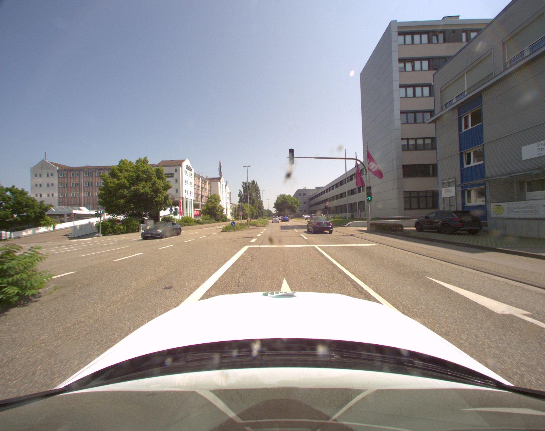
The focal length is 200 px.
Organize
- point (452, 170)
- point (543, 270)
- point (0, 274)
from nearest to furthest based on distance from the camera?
point (0, 274) < point (543, 270) < point (452, 170)

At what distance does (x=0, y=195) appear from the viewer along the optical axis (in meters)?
25.1

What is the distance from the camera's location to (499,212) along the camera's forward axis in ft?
40.6

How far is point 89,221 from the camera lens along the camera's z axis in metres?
36.2

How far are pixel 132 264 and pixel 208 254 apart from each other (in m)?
2.56

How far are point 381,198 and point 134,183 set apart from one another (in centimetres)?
3375

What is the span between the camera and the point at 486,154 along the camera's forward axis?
14.3 metres

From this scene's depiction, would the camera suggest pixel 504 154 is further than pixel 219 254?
Yes

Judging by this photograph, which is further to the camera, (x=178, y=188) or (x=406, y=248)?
(x=178, y=188)

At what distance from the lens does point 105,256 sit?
9.38 meters

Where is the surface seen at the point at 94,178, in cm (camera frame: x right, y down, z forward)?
(-5265, -1029, 5888)

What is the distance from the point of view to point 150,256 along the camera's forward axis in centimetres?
840

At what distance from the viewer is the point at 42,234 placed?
94.5ft

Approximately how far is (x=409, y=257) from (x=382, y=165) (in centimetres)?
2432

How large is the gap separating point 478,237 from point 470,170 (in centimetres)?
751

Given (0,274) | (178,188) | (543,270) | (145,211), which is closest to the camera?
(0,274)

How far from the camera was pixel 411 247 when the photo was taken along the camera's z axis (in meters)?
8.87

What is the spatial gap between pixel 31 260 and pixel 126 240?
17189mm

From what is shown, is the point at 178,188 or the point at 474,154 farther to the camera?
the point at 178,188

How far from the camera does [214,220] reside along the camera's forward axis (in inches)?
2345

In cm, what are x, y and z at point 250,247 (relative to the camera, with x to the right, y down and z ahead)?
(-125, 161, 1003)

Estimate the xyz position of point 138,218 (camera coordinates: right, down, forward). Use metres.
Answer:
(-19.71, 0.54, 29.16)

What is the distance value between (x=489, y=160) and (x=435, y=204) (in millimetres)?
12172
